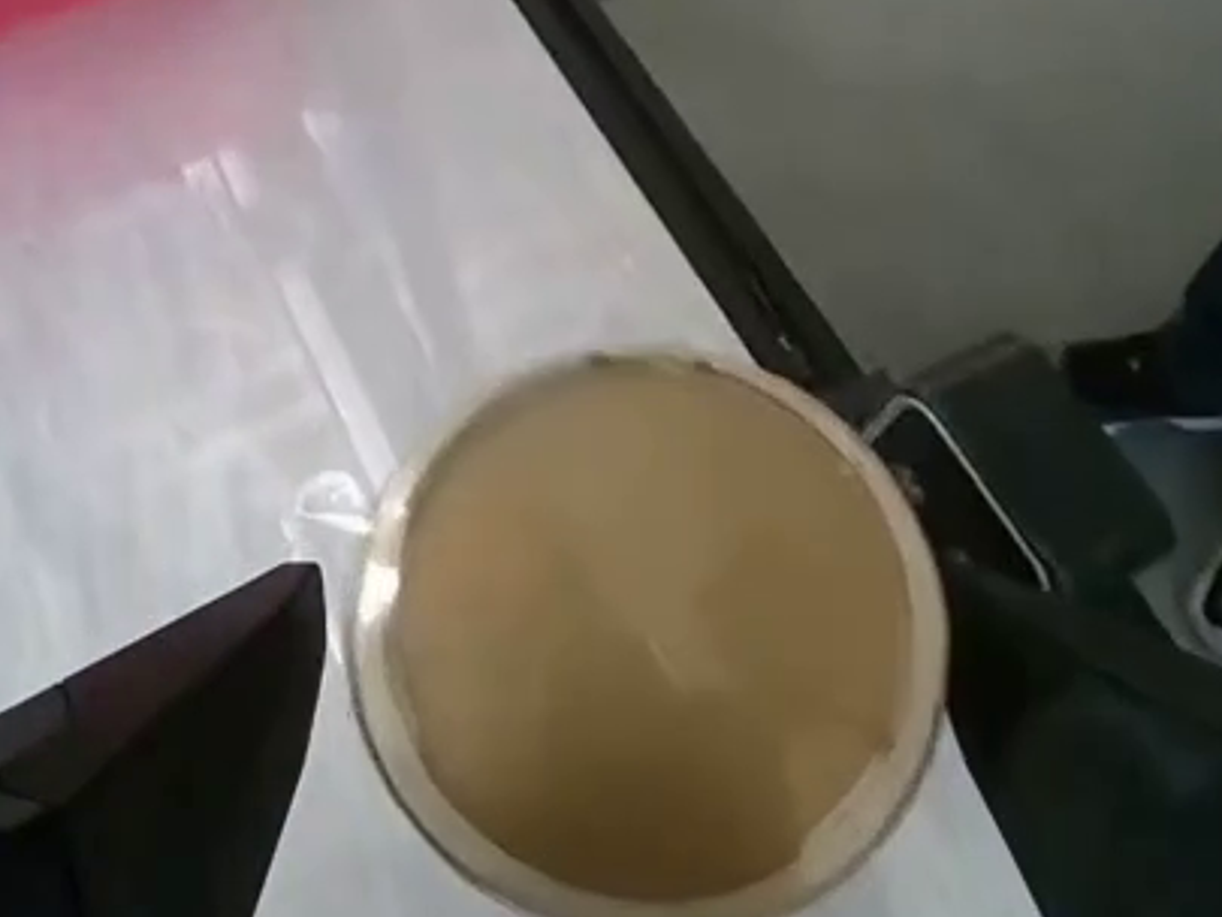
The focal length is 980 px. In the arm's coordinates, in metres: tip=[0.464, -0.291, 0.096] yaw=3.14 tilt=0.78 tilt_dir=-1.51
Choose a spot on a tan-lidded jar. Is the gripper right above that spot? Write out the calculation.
Tan-lidded jar: at (647, 631)
Spot straight below the gripper: (639, 613)
Gap right in the picture ≈ 0.001 m
Gap up in the picture ≈ -0.005 m
Picture right, in the arm's axes = (cos(yaw), sin(yaw)) = (cos(3.14), sin(3.14)) = (-1.000, 0.002)
Picture up, in the arm's axes = (-sin(yaw), cos(yaw)) = (-0.002, -1.000)
Move = gap right · picture right + gap up · picture up = 0.001 · (-1.000, 0.002) + (-0.005) · (-0.002, -1.000) = (-0.001, 0.005) m
Target = tip + move = (0.464, -0.291) + (-0.001, 0.005) = (0.463, -0.286) m
Length of the move = √((-0.001)² + 0.005²) = 0.005 m
Lined up (within 0.02 m)? 0.005 < 0.02, so yes
